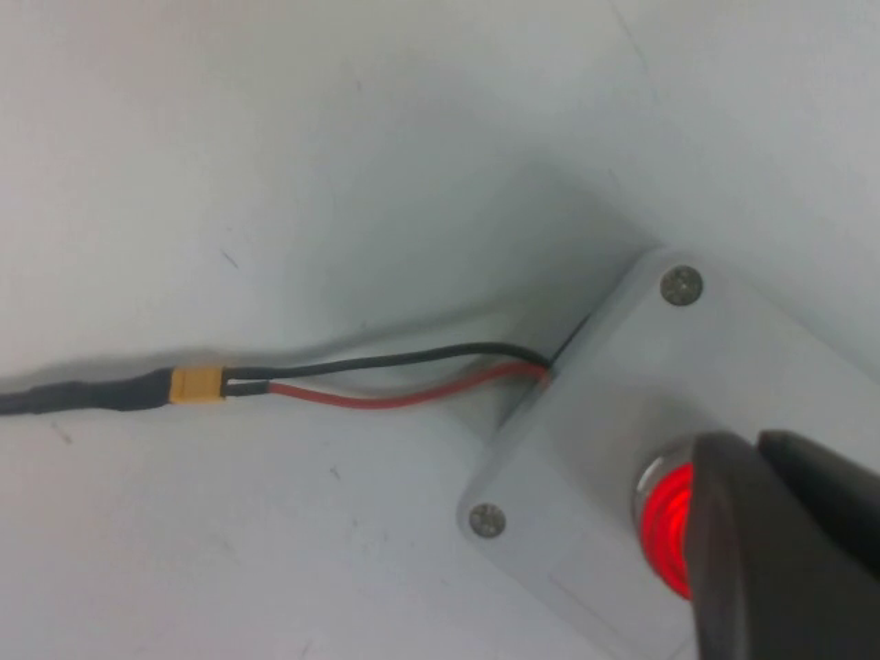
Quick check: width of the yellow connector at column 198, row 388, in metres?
0.011 metres
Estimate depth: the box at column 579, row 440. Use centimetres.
16.2 centimetres
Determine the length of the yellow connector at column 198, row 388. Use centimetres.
1.6 centimetres
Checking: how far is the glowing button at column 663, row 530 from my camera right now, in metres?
0.145 metres
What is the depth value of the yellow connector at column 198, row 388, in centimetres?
24.8 centimetres
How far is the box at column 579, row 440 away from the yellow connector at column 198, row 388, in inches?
5.1 inches
